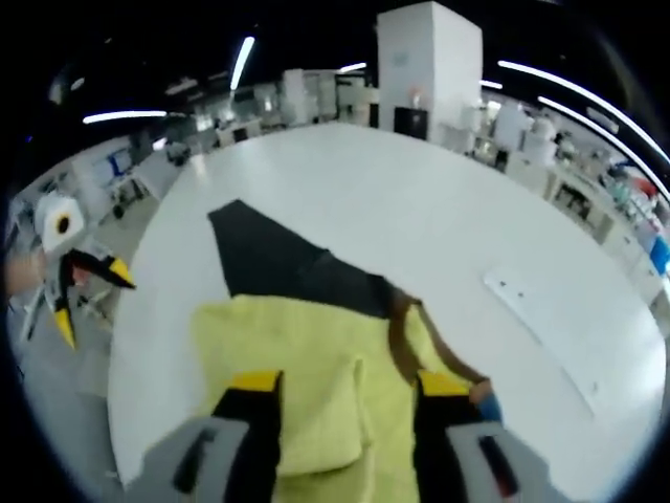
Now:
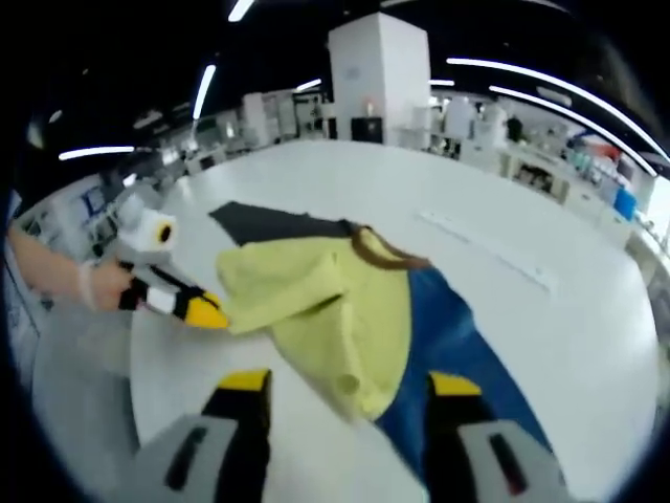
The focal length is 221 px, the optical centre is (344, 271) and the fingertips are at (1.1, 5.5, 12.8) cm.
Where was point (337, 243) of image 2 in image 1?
[366, 332]
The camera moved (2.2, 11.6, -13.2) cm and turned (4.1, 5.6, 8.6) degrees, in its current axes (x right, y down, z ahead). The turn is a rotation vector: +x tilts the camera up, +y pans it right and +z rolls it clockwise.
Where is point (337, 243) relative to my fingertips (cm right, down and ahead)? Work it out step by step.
Same point in image 1: (366, 332)
Lens distortion: small
Without the rotation = (366, 332) rotated by (-4.1, -5.6, -8.6) degrees = (355, 346)
Disparity in y = 346 − 243 = 103 px
Pixels from centre = 346 − 271 = 75 px
Depth = (focal length × move down − pixels from centre × move ahead) / disparity = (221 × 11.6 − 75 × (-13.2)) / 103 = (2563.6 − (-990)) / 103 = 3553.6 / 103 = 34.5 cm
Right of the camera = (x − centre x) × depth / focal length = (337 − 344) × 34.5 / 221 = -1.1 cm
Down from the camera = (y − centre y) × depth / focal length = (243 − 271) × 34.5 / 221 = -4.4 cm
Offset = (right, down, depth) − fingertips = (-1.1, -4.4, 34.5) − (1.1, 5.5, 12.8) = (-2.2, -9.9, 21.7) cm
Between the fingers? no
